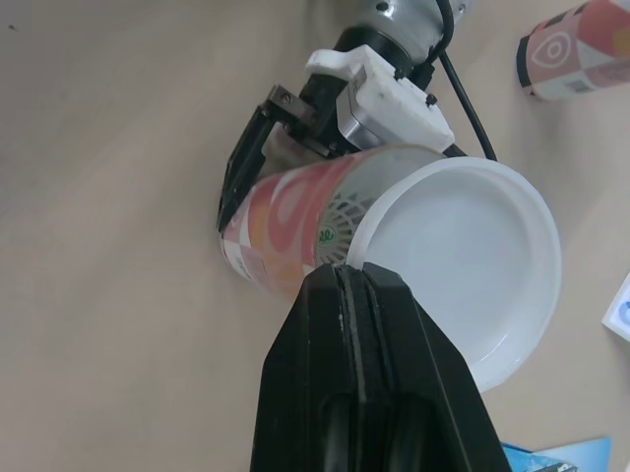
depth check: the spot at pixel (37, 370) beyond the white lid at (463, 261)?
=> Yes.
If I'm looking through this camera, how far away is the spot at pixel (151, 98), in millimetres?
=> 210 mm.
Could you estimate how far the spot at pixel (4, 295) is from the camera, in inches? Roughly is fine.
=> 7 in.
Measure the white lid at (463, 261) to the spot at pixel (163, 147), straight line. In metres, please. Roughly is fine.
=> 0.17 m.
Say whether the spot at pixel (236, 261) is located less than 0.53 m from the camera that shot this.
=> Yes.
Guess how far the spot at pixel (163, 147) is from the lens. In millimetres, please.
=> 214 mm.
